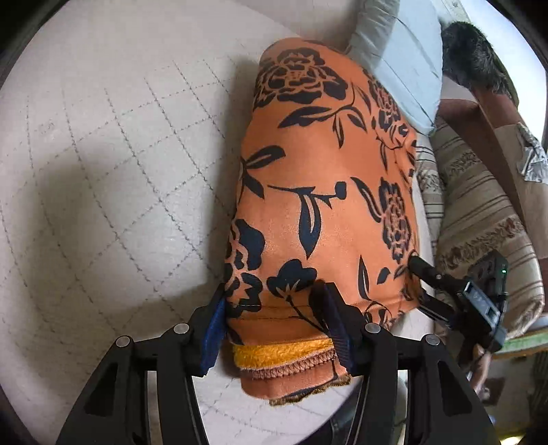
depth at the point at column 285, row 234 = 0.104 m.
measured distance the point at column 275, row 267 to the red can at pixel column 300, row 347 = Red can not visible.
beige quilted sofa seat (x, y) = column 120, row 170
camera range to the point at column 325, row 166 = 0.113 m.
